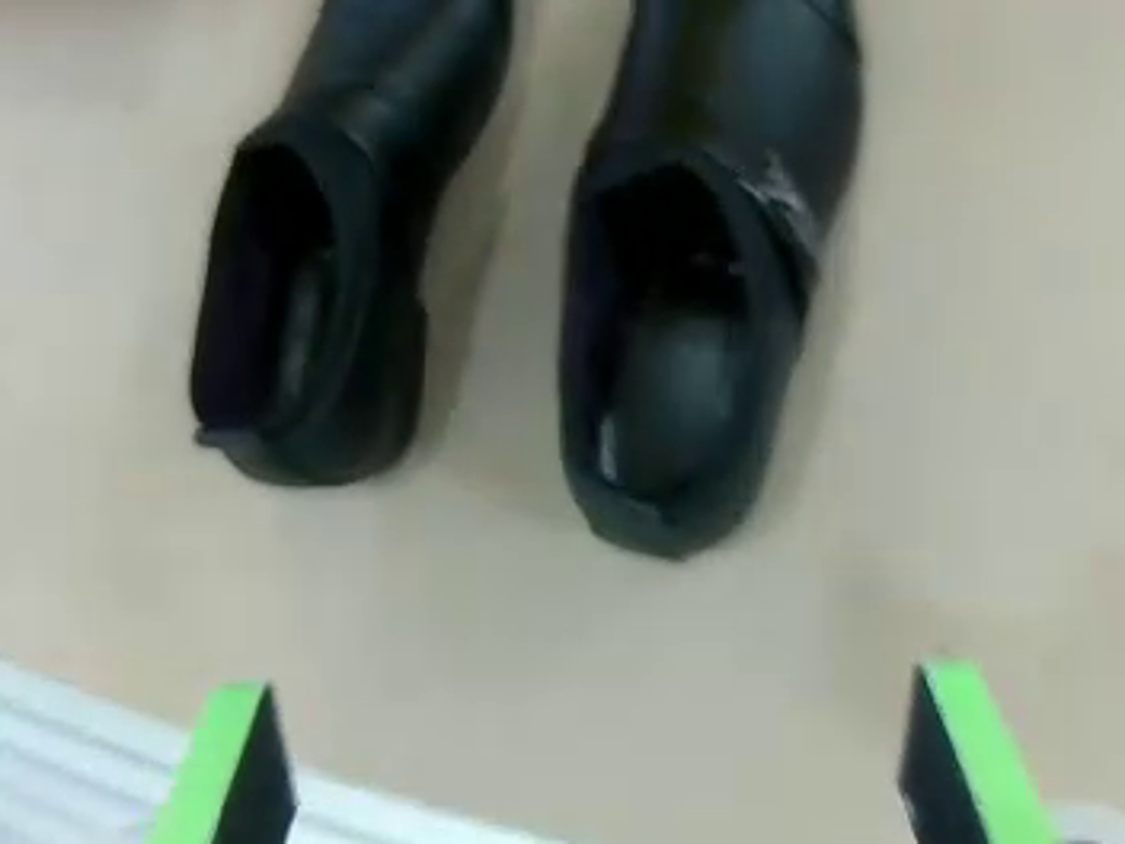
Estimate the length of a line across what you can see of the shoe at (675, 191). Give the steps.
Actual size ≈ 8.4 cm
Opposite edges: (584, 165), (827, 235)
Apparent size = sqrt((827 - 584)^2 + (235 - 165)^2) = 253 px
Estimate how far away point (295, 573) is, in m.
0.477
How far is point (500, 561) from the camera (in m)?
0.453
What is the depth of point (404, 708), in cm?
45.9
